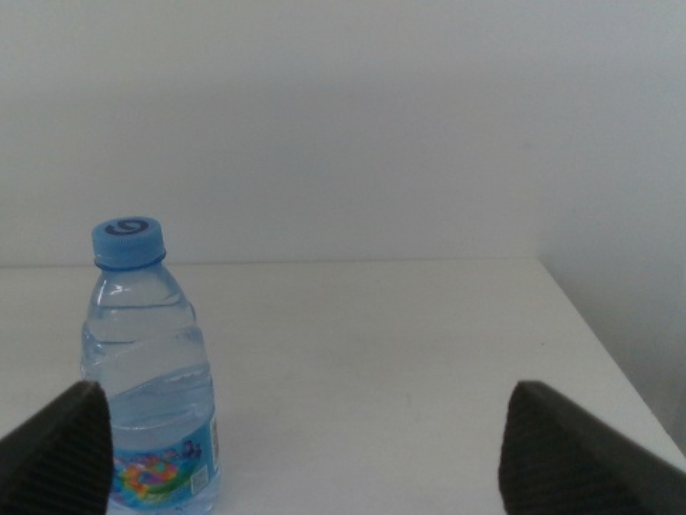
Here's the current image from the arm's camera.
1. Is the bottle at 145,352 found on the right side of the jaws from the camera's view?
No.
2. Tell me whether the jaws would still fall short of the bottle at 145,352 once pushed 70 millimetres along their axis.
Yes.
